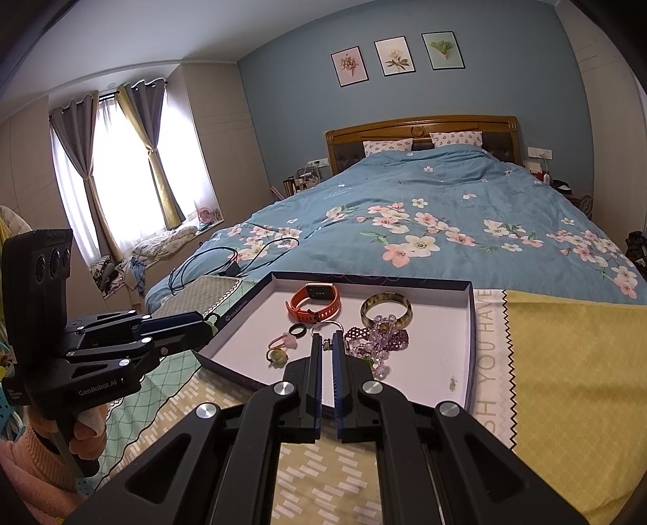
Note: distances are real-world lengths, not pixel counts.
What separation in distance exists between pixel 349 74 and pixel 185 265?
221.3cm

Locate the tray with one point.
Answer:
[470,323]

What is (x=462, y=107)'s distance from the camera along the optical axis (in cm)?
149.0

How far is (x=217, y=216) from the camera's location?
7.964 ft

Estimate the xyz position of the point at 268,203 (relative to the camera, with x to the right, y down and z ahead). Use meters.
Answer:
(-0.701, -0.943, 2.940)

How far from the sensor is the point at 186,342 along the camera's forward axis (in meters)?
0.148

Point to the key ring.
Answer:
[328,322]

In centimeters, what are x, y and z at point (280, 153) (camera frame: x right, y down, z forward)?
(-51.8, -147.9, 261.1)

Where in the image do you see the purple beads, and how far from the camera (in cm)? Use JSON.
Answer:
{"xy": [387, 337], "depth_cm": 24.6}

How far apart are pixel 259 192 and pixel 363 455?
9.849ft

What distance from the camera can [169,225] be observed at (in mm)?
2174

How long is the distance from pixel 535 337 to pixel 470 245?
1.315ft

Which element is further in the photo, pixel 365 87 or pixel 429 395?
pixel 365 87

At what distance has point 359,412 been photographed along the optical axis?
7.2cm

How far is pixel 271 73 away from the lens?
2.037 metres

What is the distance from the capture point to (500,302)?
0.246 m

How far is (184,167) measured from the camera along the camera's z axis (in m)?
2.189

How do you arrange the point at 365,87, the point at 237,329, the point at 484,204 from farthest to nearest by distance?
the point at 365,87 > the point at 484,204 > the point at 237,329

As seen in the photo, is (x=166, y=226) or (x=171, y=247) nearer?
(x=171, y=247)

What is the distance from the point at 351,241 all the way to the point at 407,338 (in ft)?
1.309
